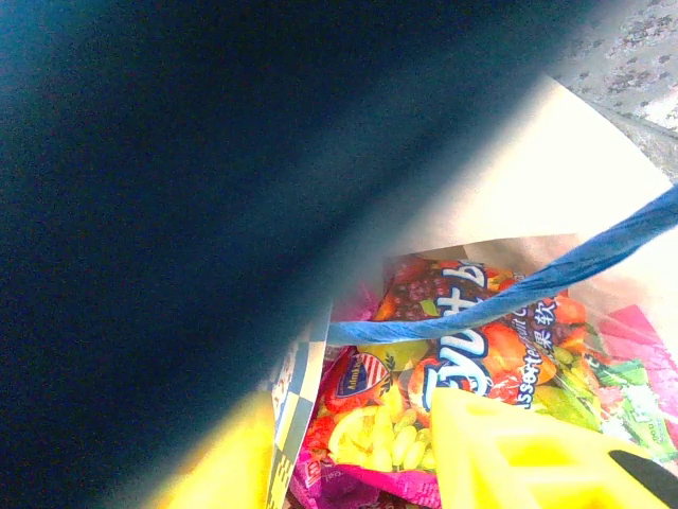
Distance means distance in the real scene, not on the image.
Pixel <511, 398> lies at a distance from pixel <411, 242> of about 103mm.
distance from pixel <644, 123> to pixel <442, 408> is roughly 717mm
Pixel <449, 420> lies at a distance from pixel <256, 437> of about 36mm.
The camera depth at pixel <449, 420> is 76mm.
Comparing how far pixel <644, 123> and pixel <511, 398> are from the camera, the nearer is pixel <511, 398>.
